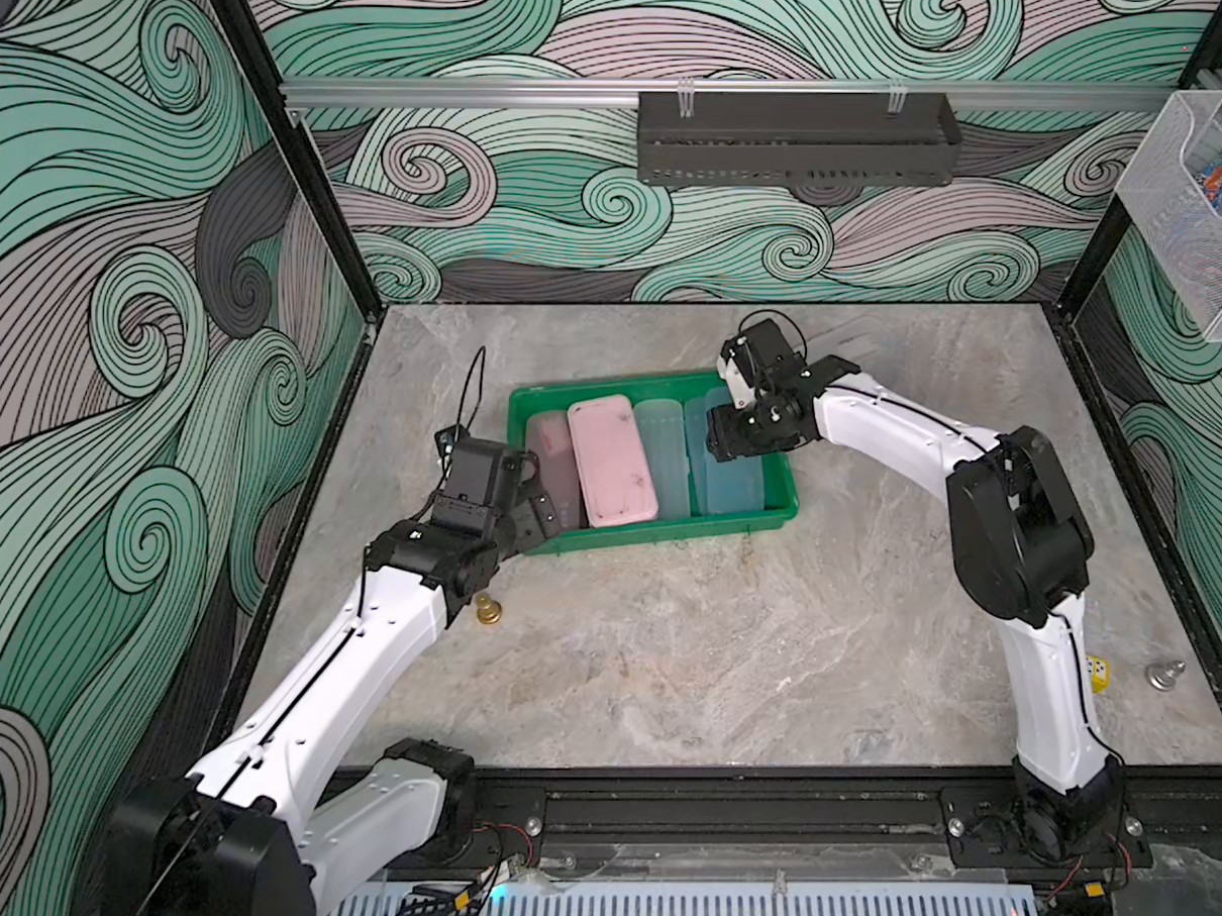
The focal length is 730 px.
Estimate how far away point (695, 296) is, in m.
1.26
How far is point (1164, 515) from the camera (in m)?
1.04
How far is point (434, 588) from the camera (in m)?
0.55
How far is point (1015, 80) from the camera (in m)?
0.97
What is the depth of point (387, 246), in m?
1.19
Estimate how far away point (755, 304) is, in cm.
124.9
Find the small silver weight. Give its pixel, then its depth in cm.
(1159, 676), 83.1 cm
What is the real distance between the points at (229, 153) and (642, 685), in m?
0.82
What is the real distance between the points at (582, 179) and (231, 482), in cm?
61.7
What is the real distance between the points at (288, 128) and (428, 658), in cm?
71.8
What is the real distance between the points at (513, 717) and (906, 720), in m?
0.44
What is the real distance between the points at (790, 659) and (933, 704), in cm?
16.5
